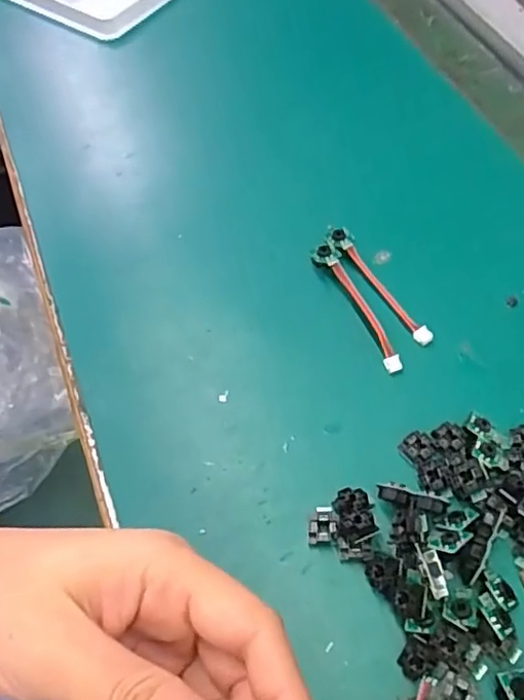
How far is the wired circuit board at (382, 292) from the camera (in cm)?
36.0
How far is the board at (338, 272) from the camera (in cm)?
35.2
